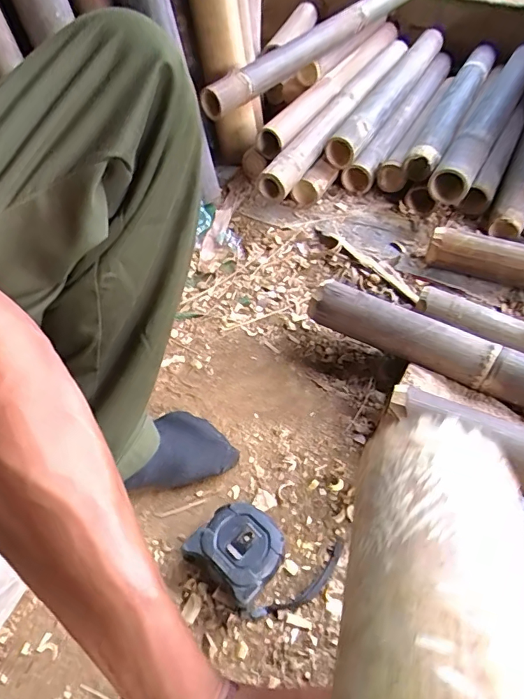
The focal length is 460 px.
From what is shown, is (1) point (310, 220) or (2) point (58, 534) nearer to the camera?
(2) point (58, 534)

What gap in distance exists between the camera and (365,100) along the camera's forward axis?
955mm

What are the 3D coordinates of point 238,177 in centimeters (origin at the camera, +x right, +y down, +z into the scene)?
(-4.6, -33.4, 89.7)

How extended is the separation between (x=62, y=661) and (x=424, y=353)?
0.509 m

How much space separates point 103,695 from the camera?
0.404 meters

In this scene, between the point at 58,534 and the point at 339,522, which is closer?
the point at 58,534

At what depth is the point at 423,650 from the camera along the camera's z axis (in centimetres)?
13.6

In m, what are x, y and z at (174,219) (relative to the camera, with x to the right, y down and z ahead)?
(-0.075, -0.111, 0.396)

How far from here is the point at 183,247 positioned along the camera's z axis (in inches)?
16.11

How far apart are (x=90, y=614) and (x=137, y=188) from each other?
0.875 ft

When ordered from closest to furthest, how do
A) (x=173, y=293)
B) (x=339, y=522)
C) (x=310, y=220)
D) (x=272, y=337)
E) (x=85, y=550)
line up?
1. (x=85, y=550)
2. (x=173, y=293)
3. (x=339, y=522)
4. (x=272, y=337)
5. (x=310, y=220)

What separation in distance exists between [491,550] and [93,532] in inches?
7.00

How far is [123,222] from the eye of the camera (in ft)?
1.125

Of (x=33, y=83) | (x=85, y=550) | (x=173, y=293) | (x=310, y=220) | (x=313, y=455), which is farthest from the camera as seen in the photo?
(x=310, y=220)

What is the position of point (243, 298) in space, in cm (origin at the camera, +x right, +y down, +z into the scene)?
(-2.9, -8.0, 72.6)

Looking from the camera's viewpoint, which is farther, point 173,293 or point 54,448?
point 173,293

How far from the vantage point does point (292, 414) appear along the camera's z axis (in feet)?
1.957

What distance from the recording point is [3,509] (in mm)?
230

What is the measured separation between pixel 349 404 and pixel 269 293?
9.17 inches

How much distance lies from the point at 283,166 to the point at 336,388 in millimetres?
397

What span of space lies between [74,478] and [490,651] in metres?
0.191

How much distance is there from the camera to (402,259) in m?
0.775

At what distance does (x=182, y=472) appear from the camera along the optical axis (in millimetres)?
510
